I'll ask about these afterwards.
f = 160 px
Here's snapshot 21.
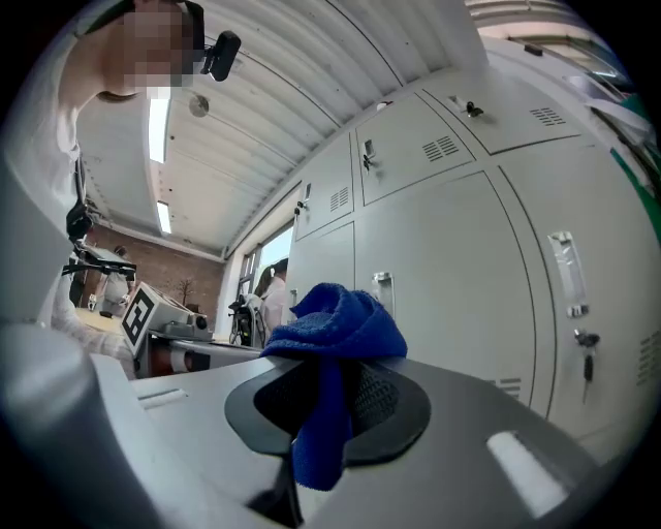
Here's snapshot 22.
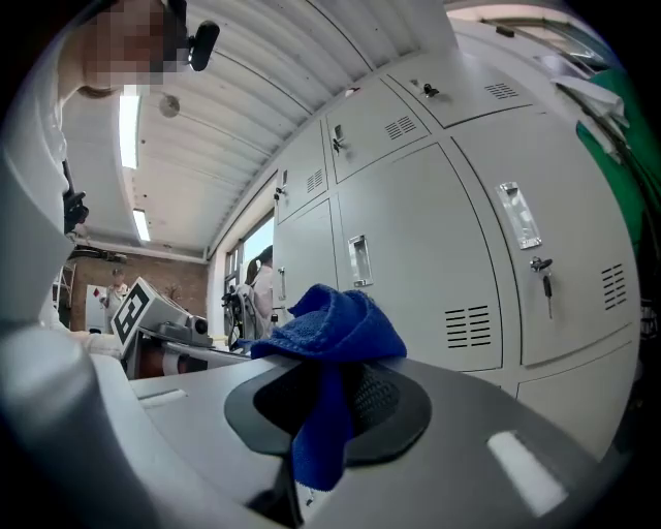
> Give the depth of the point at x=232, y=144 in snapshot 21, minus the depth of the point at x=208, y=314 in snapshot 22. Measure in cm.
-188.7 cm
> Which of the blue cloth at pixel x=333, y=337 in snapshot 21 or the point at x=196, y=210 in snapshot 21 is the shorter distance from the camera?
the blue cloth at pixel x=333, y=337 in snapshot 21
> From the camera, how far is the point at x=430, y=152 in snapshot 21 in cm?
26.6 cm
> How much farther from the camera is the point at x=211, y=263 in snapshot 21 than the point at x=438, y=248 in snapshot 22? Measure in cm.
342.5 cm
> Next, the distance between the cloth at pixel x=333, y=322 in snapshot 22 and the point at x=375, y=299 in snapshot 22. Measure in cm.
23.0 cm
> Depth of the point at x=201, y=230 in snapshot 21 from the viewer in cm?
293.7 cm
